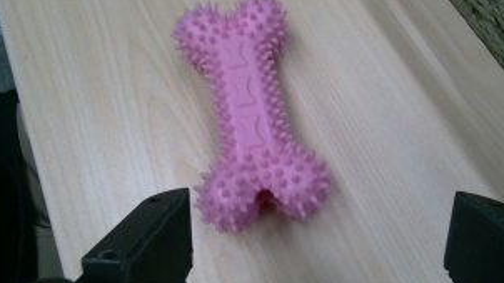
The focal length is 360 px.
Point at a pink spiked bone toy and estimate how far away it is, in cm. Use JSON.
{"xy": [264, 170], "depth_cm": 15.0}
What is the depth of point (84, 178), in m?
0.18
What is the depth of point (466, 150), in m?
0.18
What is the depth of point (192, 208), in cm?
17.6
